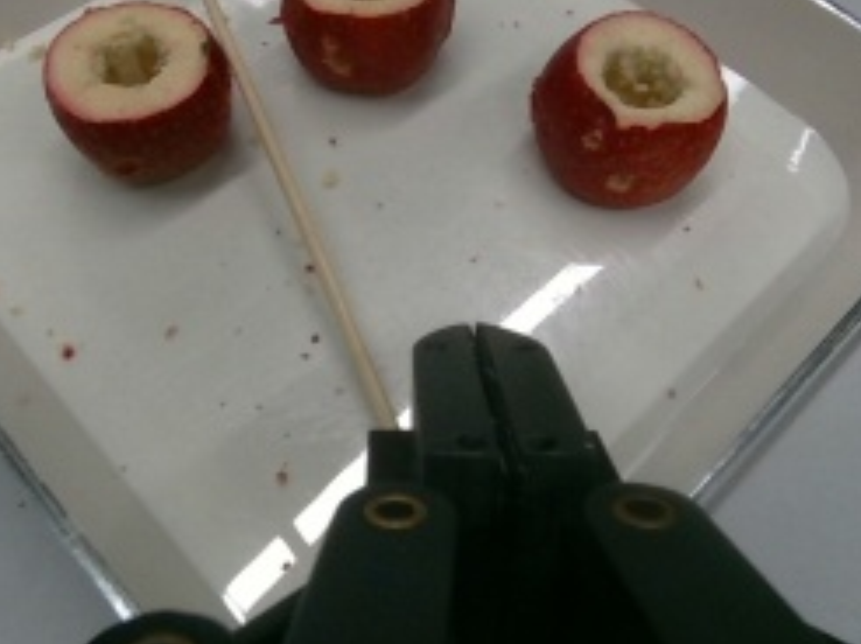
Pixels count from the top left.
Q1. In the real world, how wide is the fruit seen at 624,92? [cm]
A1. About 3.1 cm, judging by the image.

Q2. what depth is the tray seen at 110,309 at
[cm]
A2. Roughly 12.0 cm.

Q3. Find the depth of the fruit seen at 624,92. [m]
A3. Roughly 0.122 m from the viewpoint.

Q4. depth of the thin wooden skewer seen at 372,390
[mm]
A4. 115 mm from the camera.

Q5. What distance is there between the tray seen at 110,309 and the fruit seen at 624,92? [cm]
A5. That's roughly 8.9 cm.

